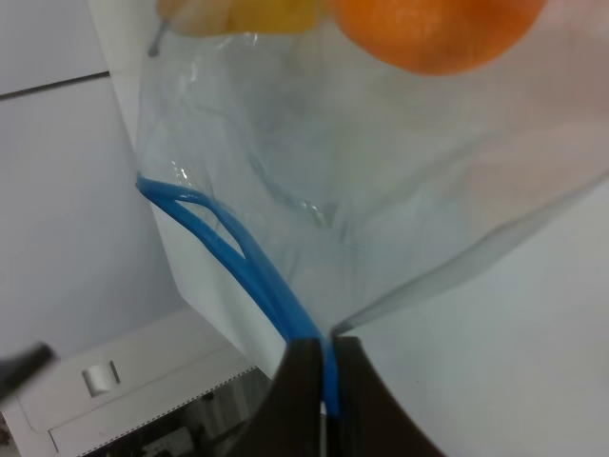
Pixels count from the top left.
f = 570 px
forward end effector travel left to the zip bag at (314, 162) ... 20.7 centimeters
